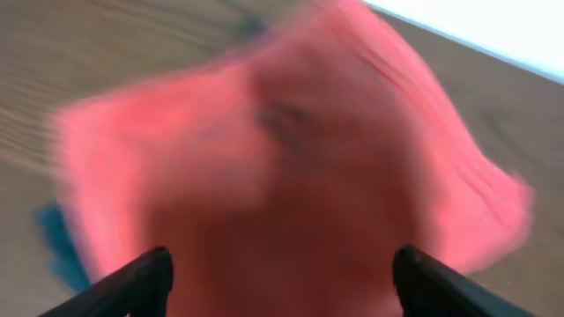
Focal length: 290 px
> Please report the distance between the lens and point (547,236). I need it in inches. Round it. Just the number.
12
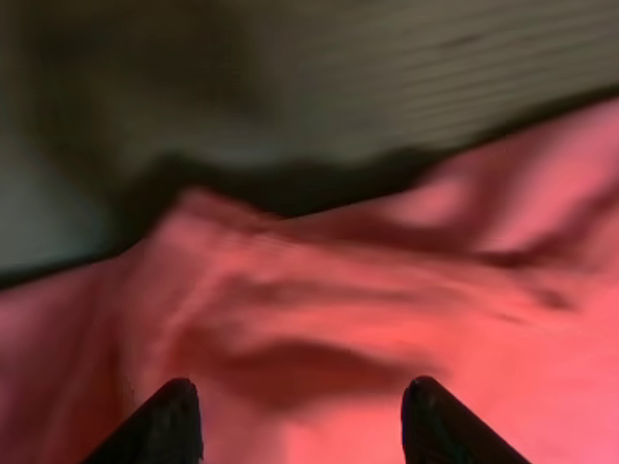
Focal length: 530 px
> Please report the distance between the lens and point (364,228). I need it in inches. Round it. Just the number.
6
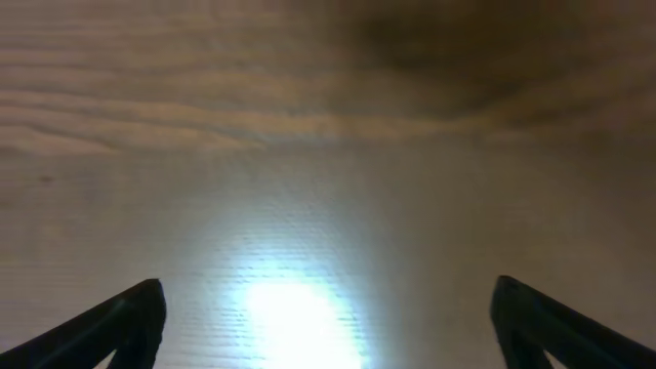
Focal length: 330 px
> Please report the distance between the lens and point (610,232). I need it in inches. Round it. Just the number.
8
